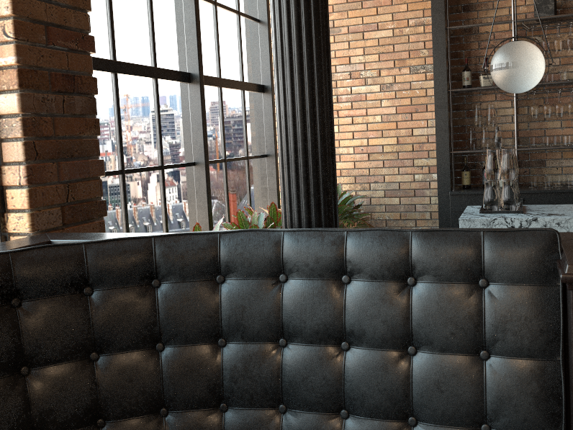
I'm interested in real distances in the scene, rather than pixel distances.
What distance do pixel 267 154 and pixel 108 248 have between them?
3.47 m

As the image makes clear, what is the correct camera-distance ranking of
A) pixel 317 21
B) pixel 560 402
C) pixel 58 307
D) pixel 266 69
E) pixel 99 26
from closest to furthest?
pixel 560 402
pixel 58 307
pixel 317 21
pixel 99 26
pixel 266 69

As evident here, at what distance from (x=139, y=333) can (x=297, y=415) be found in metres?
0.48

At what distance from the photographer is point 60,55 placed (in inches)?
101

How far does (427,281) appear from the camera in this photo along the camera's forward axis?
5.33 ft

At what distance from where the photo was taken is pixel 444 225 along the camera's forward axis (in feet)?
19.6

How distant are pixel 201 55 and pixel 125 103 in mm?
811

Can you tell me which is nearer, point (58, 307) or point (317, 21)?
point (58, 307)

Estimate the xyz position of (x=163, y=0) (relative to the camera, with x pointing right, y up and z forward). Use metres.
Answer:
(-0.72, 1.26, 3.70)

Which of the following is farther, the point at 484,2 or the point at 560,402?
the point at 484,2

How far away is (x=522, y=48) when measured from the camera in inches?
157

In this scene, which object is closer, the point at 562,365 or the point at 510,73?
the point at 562,365

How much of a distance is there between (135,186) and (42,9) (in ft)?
3.83

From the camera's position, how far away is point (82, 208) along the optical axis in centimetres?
269

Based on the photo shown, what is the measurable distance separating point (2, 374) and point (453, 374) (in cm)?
111

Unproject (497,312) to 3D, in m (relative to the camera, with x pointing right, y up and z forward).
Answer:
(0.51, -0.24, 1.55)

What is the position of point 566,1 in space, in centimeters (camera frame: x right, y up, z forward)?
(256, 194, 574)

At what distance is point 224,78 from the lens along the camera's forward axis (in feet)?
14.6

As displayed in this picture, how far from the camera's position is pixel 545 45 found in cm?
555

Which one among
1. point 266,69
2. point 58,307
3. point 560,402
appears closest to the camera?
point 560,402

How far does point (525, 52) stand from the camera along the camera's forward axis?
396cm

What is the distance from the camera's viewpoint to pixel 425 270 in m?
1.63

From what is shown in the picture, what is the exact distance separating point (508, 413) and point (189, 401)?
822 millimetres
